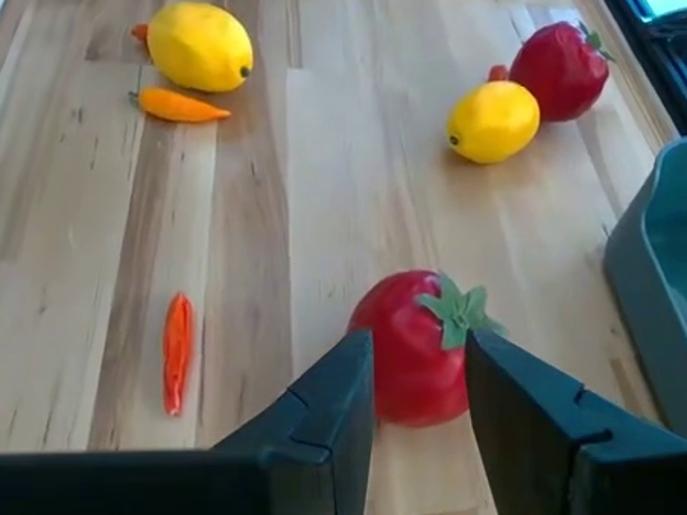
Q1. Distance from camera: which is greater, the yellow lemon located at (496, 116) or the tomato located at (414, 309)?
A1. I think the yellow lemon.

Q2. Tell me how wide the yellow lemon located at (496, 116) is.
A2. Best guess: 60 mm.

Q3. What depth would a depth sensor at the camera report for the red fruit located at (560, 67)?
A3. The red fruit located at (560, 67) sits about 327 mm away.

